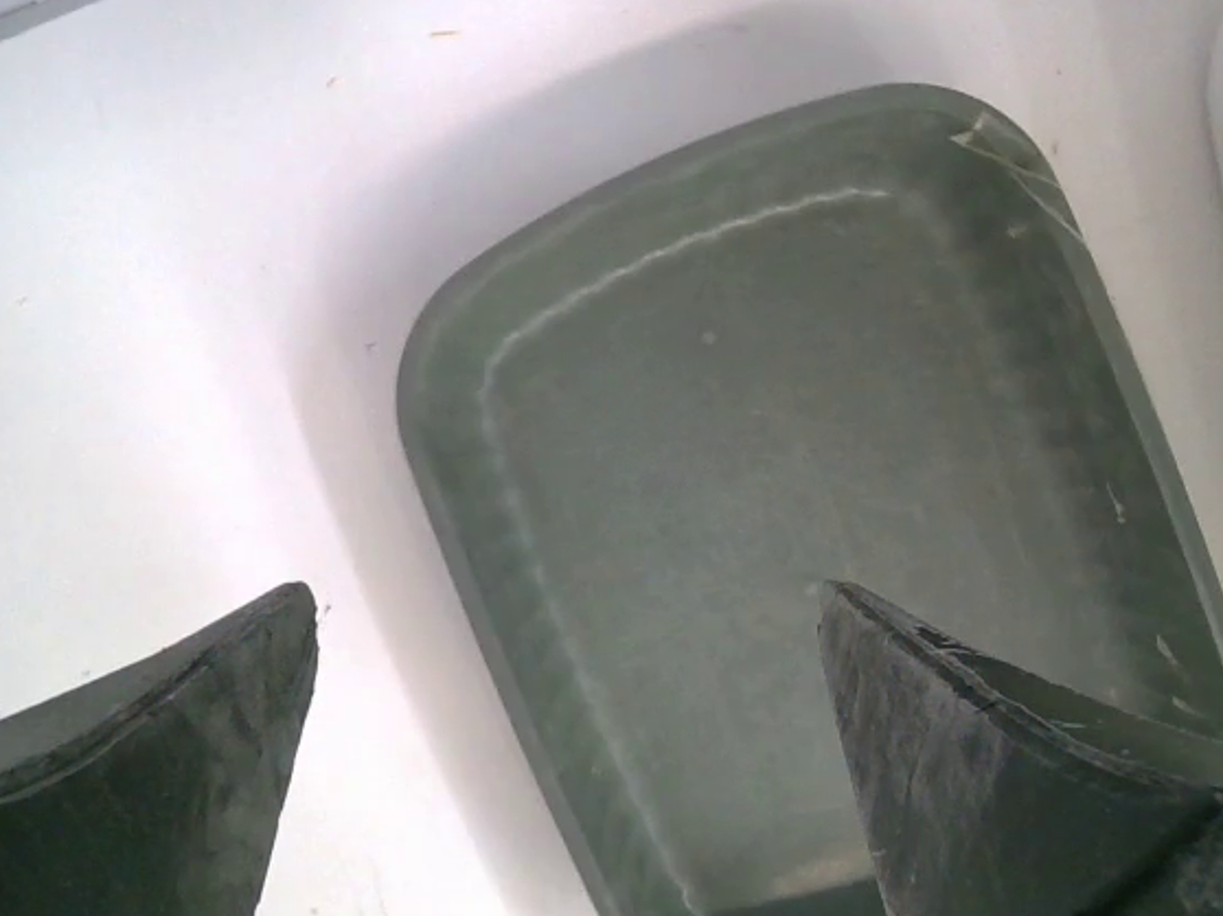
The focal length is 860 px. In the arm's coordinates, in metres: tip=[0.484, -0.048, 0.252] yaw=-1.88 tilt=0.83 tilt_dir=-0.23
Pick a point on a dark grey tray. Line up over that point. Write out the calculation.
Dark grey tray: pixel (814, 351)
Spot straight below the gripper: (617, 511)
Error right in the image ≈ 0.085 m
Error up in the image ≈ 0.068 m
Image right, in the arm's axes = (cos(yaw), sin(yaw)) = (cos(-1.88), sin(-1.88)) = (-0.304, -0.953)
Image up, in the arm's axes = (-sin(yaw), cos(yaw)) = (0.953, -0.304)
Move = error right × image right + error up × image up = 0.085 × (-0.304, -0.953) + 0.068 × (0.953, -0.304) = (0.039, -0.102) m
Target = tip + move = (0.484, -0.048) + (0.039, -0.102) = (0.523, -0.150) m
Distance to move = √(0.039² + (-0.102)²) = 0.109 m
Lined up before moving (within 0.02 m)? 0.109 ≥ 0.02, so no
